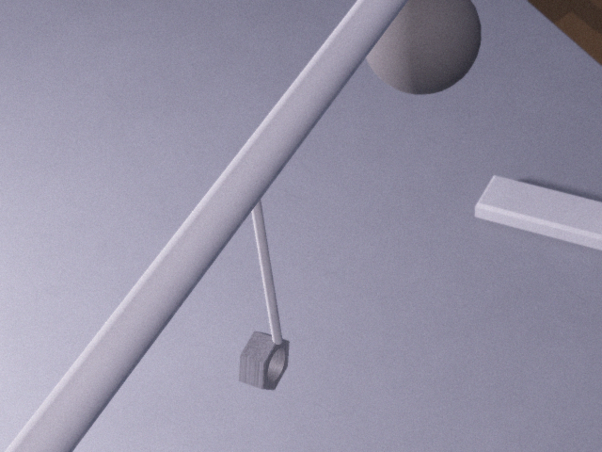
So how far away from us is the nut at (263, 362) in this picture?
The nut at (263, 362) sits about 45.0 centimeters away.
I'd like the distance from the camera to the surface at (469, 86).
97.8 centimeters.
How far is the ball at (428, 46) away from the surface at (486, 207)?
About 40.7 centimeters, straight-line.
Which sits further from the lens, the ball at (428, 46) or the surface at (486, 207)?
The surface at (486, 207) sits farther back.
Tell me if the surface at (124, 246) is beyond 50 centimeters from the camera. (Y/N)
Y.
Estimate depth: the surface at (558, 158).
Roughly 91.8 centimeters.
What's the as-the-crow-flies distance from the surface at (469, 86) to the nut at (263, 362)?
They're about 55.8 centimeters apart.
What's the distance from my viewpoint to the surface at (511, 246)?
Approximately 86.6 centimeters.
